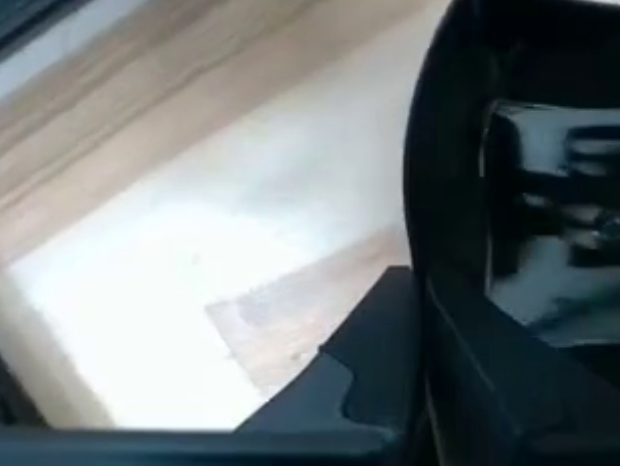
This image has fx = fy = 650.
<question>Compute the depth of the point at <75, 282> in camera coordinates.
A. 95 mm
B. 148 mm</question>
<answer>B.</answer>
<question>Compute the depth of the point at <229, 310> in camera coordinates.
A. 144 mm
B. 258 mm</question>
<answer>A.</answer>
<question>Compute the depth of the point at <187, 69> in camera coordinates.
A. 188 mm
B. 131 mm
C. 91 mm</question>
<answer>B.</answer>
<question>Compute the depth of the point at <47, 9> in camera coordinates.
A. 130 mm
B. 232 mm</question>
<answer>A.</answer>
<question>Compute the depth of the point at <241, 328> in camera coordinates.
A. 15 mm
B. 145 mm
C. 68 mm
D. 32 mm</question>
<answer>B.</answer>
